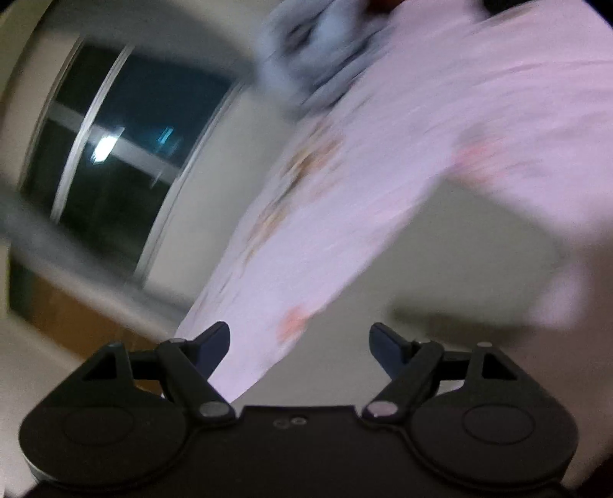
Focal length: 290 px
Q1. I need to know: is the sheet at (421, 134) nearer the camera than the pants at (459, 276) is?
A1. No

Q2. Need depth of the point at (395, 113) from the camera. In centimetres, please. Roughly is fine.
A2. 38 centimetres

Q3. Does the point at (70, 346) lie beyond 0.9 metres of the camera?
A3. Yes

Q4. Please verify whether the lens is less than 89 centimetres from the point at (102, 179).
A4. No

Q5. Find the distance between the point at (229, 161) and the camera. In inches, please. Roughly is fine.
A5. 67 inches

